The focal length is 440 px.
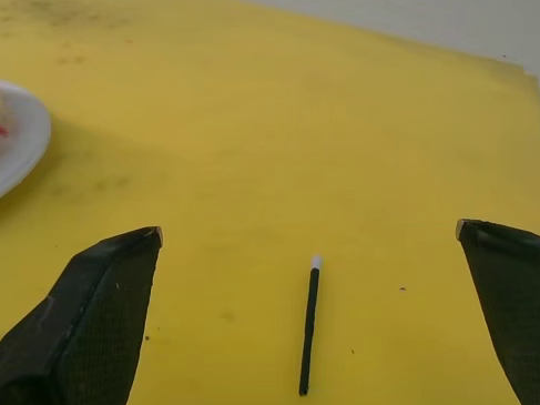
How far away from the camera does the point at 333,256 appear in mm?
180

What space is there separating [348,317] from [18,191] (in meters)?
0.15

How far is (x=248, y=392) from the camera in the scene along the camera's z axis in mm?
138

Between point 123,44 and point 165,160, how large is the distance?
0.435 feet

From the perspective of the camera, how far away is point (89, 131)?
0.23 m

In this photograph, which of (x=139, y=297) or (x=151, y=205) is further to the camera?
(x=151, y=205)

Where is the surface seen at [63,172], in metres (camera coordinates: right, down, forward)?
(-0.097, -0.014, 0.206)

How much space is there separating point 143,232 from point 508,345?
7.8cm

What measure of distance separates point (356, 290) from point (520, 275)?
0.303ft

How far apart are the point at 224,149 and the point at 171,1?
0.665 feet

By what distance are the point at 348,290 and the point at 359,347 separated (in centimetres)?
2.4

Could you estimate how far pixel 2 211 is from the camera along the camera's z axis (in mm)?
186

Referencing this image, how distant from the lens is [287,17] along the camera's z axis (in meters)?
0.36

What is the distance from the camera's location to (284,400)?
0.14 meters

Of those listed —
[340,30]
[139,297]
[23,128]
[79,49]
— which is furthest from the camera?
[340,30]

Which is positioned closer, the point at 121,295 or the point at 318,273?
the point at 121,295

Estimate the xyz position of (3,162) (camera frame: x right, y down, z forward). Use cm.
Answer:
(-11.6, -1.7, 18.9)

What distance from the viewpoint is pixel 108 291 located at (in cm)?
7.2

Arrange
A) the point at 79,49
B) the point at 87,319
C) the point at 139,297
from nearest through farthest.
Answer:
the point at 87,319 → the point at 139,297 → the point at 79,49

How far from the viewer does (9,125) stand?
19.9 cm

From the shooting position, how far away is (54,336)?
61 millimetres

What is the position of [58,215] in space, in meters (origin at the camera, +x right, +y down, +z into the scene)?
(-0.091, 0.006, 0.187)

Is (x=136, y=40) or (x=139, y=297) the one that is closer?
(x=139, y=297)
